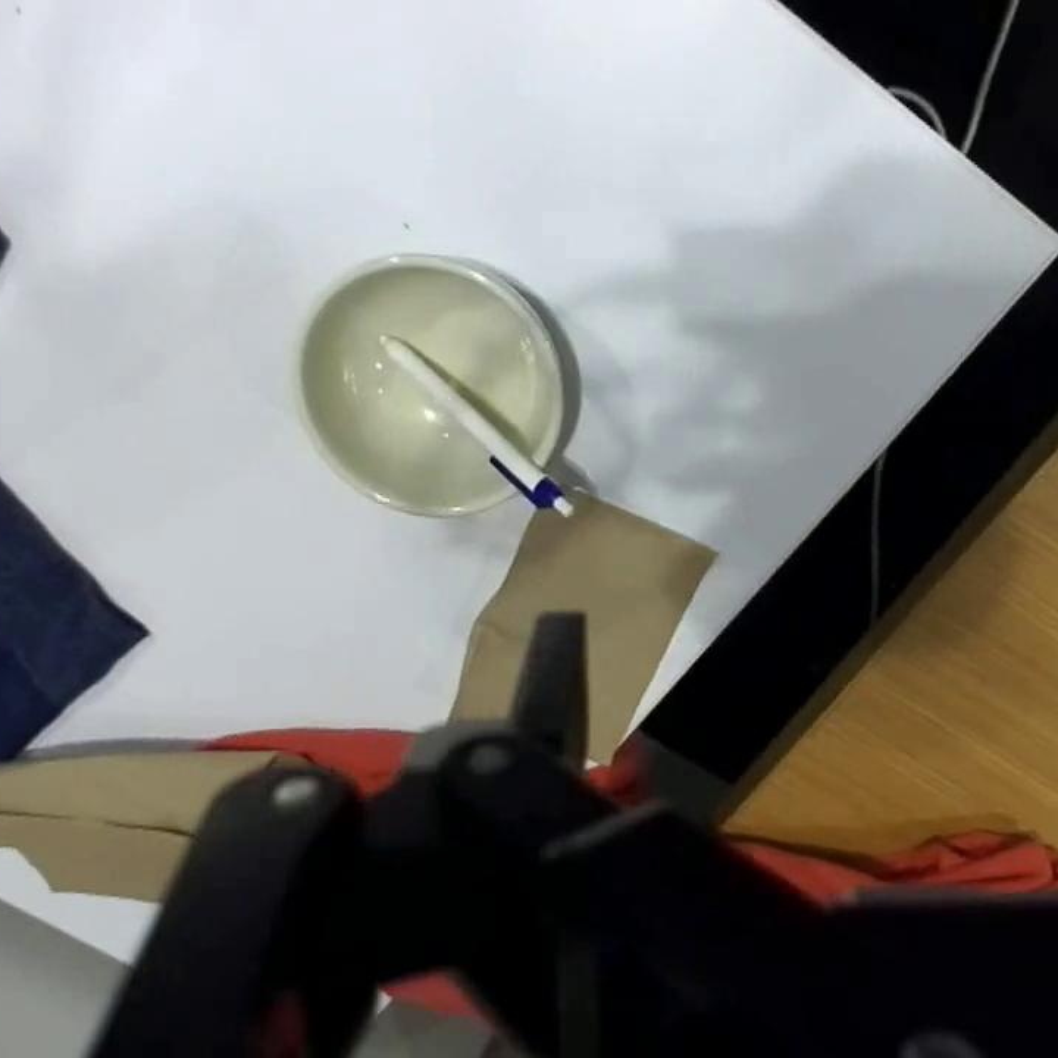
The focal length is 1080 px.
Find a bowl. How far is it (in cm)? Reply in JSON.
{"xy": [441, 303], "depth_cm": 55.3}
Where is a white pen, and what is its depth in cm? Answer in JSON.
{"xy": [513, 460], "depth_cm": 52.7}
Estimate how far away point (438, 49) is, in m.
0.51
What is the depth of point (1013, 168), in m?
1.31
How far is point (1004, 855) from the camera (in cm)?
67.5
